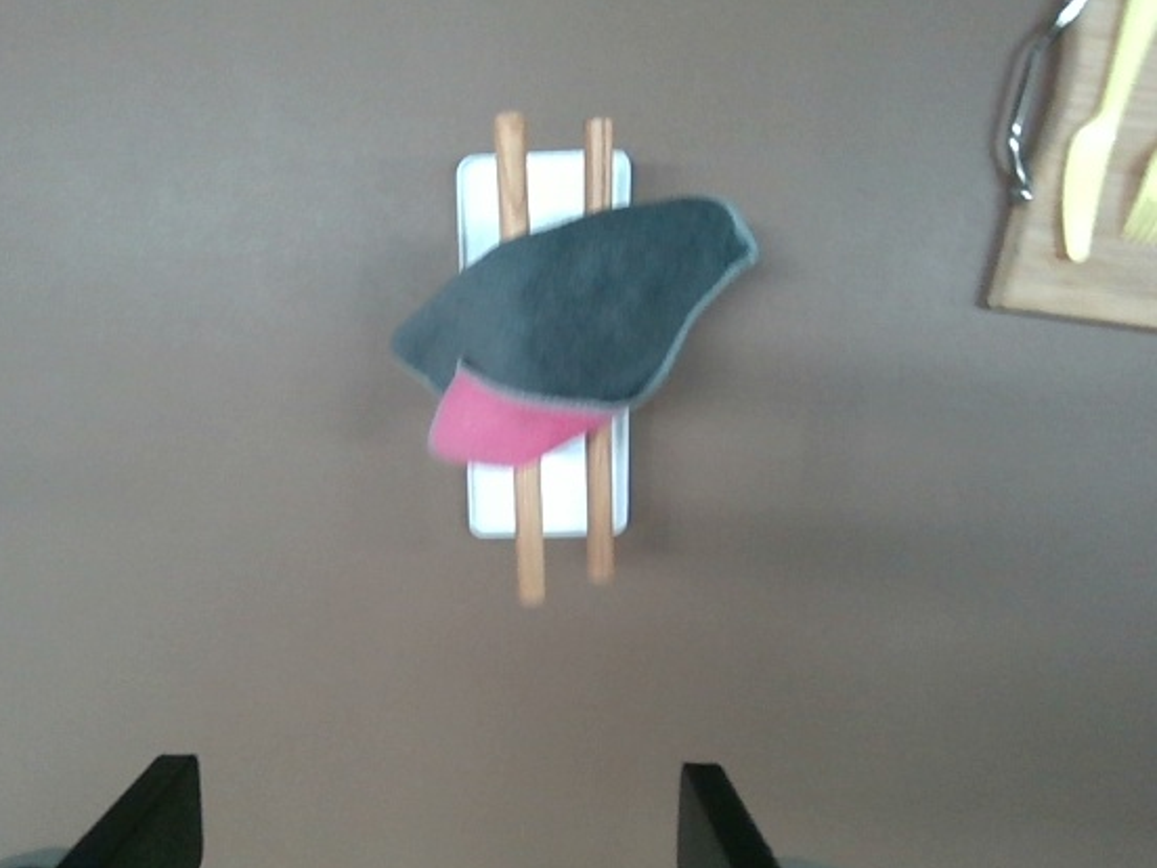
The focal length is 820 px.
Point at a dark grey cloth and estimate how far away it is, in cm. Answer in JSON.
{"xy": [577, 313], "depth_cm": 40.0}
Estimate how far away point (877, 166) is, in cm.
49.3
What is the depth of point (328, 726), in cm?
59.6
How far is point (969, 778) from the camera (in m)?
0.589
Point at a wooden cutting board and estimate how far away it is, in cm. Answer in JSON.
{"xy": [1107, 288], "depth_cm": 49.1}
